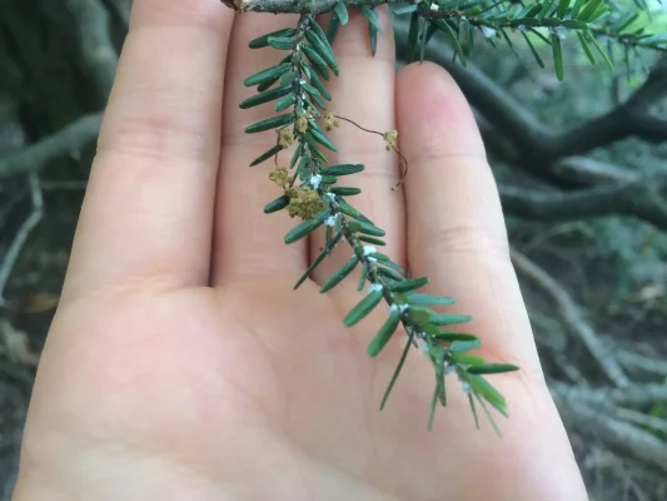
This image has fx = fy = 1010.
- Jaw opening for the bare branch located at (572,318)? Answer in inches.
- roughly 0.7 in
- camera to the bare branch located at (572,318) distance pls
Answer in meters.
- roughly 1.038 m
